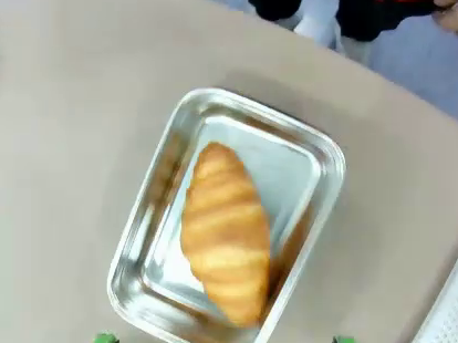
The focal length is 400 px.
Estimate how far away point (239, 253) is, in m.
0.29
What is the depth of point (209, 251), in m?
0.29
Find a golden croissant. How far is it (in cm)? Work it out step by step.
Pixel: (224, 218)
Endpoints: (225, 146), (225, 314)
Apparent size = 314 - 146 = 168 px
Actual size ≈ 13.1 cm
Distance from the camera = focal length × actual size / apparent size = 400 × 13.1 / 168 = 31.2 cm
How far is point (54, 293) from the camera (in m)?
0.36
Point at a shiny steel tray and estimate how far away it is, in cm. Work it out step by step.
Pixel: (295, 165)
Endpoints: (141, 190), (304, 262)
Apparent size = √((304 - 141)² + (262 - 190)²) = 178 px
Actual size ≈ 12.7 cm
Distance from the camera = focal length × actual size / apparent size = 400 × 12.7 / 178 = 28.5 cm
